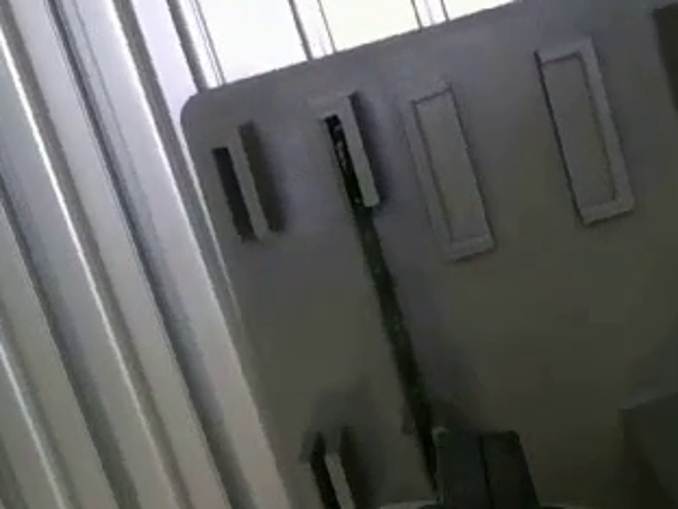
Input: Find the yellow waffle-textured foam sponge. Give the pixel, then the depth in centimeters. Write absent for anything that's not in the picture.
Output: absent
